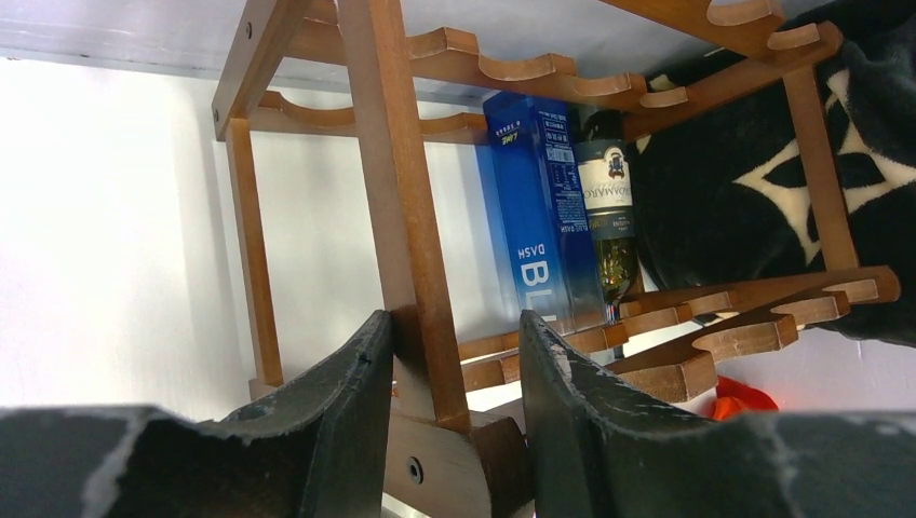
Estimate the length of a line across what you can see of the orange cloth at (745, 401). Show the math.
Physical size: about 9.0 cm
Endpoints: (717, 397), (777, 407)
Size in pixels = sqrt((777 - 717)^2 + (407 - 397)^2) = 61 px
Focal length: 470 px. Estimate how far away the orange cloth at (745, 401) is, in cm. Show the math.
Distance from the camera = focal length * physical size / size in pixels = 470 * 9.0 / 61 = 69.3 cm
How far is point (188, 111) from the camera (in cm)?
32.8
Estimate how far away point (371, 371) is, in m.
0.097
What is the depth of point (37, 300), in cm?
26.5
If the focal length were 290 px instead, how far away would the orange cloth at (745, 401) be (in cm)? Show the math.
Distance from the camera = focal length * physical size / size in pixels = 290 * 9.0 / 61 = 42.8 cm
